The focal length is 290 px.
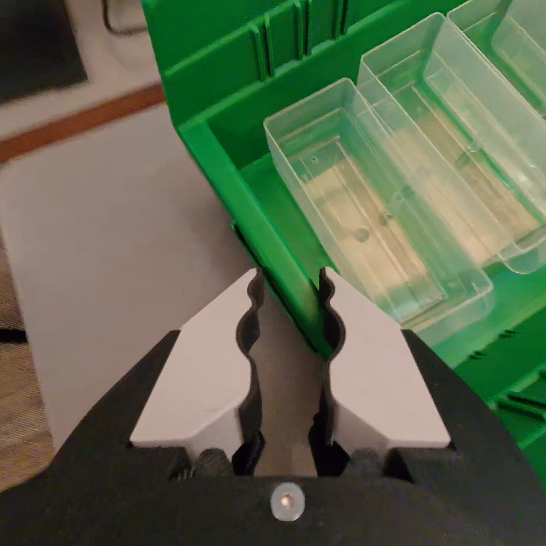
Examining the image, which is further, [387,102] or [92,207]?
[92,207]

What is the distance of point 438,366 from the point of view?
0.076 meters

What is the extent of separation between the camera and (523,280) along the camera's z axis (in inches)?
6.69

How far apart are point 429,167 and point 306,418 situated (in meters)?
0.172

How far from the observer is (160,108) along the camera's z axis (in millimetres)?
234

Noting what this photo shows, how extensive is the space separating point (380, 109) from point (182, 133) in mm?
118

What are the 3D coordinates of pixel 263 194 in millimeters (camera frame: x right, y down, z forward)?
(-5, -50, 198)

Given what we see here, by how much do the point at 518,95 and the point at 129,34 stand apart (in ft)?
0.884

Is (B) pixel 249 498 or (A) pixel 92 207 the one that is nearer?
(B) pixel 249 498

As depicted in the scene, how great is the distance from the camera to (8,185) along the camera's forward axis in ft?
0.750

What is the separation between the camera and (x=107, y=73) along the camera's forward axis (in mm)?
239

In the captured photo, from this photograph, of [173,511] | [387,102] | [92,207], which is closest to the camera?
[173,511]

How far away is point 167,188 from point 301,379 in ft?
0.523

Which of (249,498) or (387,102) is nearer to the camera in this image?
(249,498)

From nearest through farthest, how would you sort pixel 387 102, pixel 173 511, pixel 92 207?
pixel 173 511 → pixel 387 102 → pixel 92 207

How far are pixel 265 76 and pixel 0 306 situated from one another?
1.156 meters

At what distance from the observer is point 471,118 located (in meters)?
0.190

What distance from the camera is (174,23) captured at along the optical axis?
0.130 m

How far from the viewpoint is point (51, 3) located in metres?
0.254

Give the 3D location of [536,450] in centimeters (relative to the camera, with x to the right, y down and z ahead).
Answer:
(10.0, 6.7, 9.8)

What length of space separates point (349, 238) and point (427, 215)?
47 mm

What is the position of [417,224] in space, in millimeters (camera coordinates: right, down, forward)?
(89, -29, 177)

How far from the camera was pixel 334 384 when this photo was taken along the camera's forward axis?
0.072m
